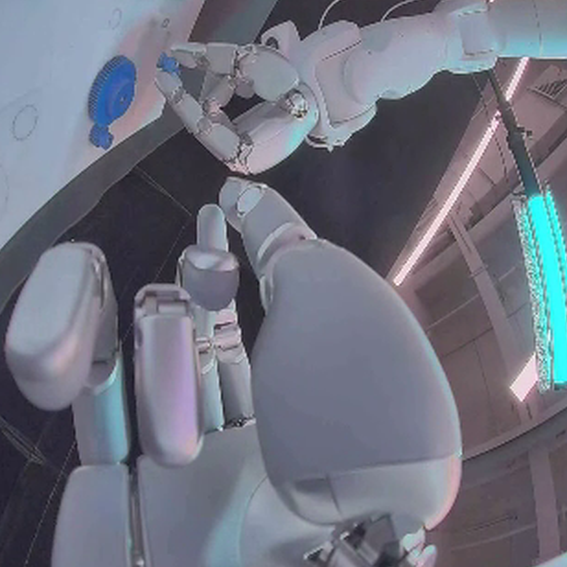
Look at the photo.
<question>camera-to-spot at pixel 426,124 minus camera-to-spot at pixel 135,286? Say it as you would aloud.</question>
<answer>Thirty-one centimetres.</answer>
<question>What distance is the spot at pixel 402,164 from the camera at? Say it as you would aloud.</question>
<answer>One hundred eleven centimetres.</answer>
<question>What is the depth value of the spot at pixel 416,148? Say it as you would aloud.</question>
<answer>One hundred nine centimetres.</answer>
